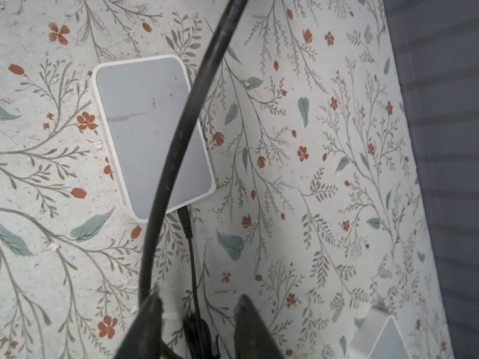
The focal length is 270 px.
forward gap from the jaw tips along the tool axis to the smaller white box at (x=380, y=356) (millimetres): 116
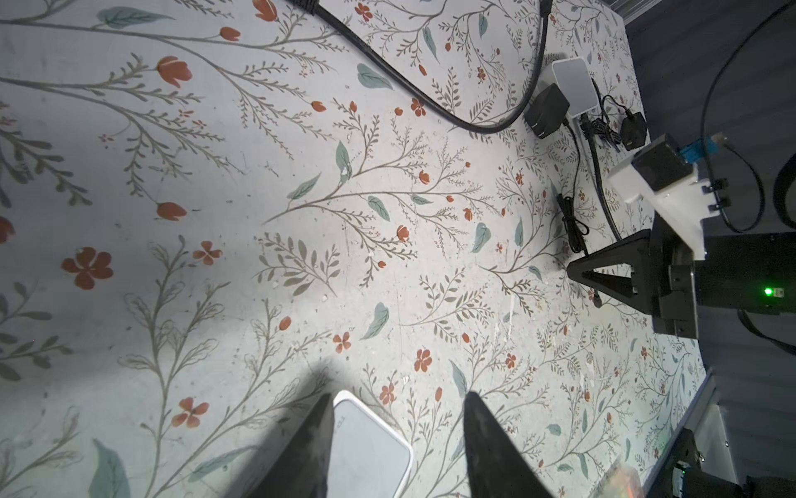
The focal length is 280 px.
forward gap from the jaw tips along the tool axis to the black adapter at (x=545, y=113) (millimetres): 288
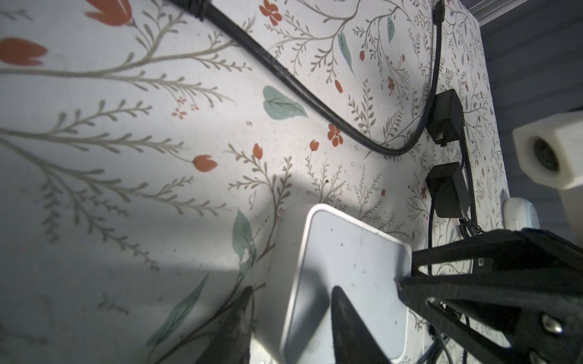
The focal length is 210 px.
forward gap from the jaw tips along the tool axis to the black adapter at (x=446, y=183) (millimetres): 131
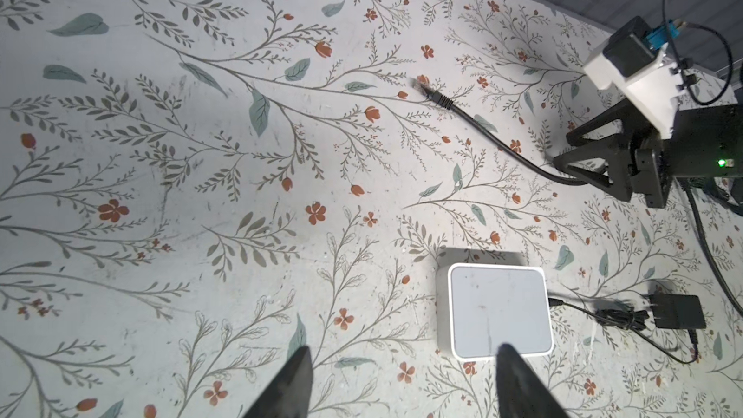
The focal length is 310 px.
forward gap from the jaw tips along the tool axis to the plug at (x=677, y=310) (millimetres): 184
